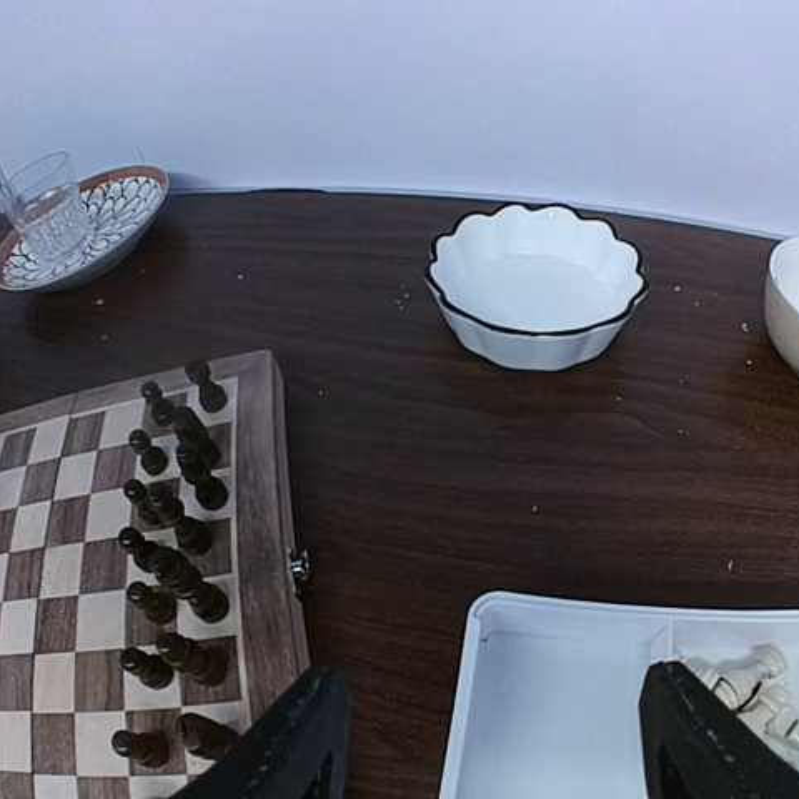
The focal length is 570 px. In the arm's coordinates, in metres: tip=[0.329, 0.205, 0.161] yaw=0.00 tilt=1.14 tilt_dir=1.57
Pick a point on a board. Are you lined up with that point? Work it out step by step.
Board: at (39, 616)
Going straight down, the gripper lands at: (503, 759)
Offset right in the image ≈ -0.234 m
Offset up in the image ≈ 0.037 m
Image right, in the arm's axes = (cos(yaw), sin(yaw)) = (cos(0.00), sin(0.00)) = (1.000, 0.000)
Image up, in the arm's axes = (-sin(yaw), cos(yaw)) = (0.000, 1.000)
Move = offset right × image right + offset up × image up = -0.234 × (1.000, 0.000) + 0.037 × (0.000, 1.000) = (-0.234, 0.037) m
Target = tip + move = (0.329, 0.205) + (-0.234, 0.037) = (0.095, 0.242) m
Distance to move = √((-0.234)² + 0.037²) = 0.237 m
Lined up (within 0.02 m)? 0.237 ≥ 0.02, so no
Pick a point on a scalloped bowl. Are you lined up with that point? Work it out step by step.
Scalloped bowl: at (538, 287)
Going straight down, the gripper lands at: (503, 759)
Offset right in the image ≈ 0.033 m
Offset up in the image ≈ 0.295 m
Image right, in the arm's axes = (cos(yaw), sin(yaw)) = (cos(0.00), sin(0.00)) = (1.000, 0.000)
Image up, in the arm's axes = (-sin(yaw), cos(yaw)) = (0.000, 1.000)
Move = offset right × image right + offset up × image up = 0.033 × (1.000, 0.000) + 0.295 × (0.000, 1.000) = (0.033, 0.295) m
Target = tip + move = (0.329, 0.205) + (0.033, 0.295) = (0.362, 0.500) m
Distance to move = √(0.033² + 0.295²) = 0.297 m
Lined up (within 0.02 m)? 0.297 ≥ 0.02, so no
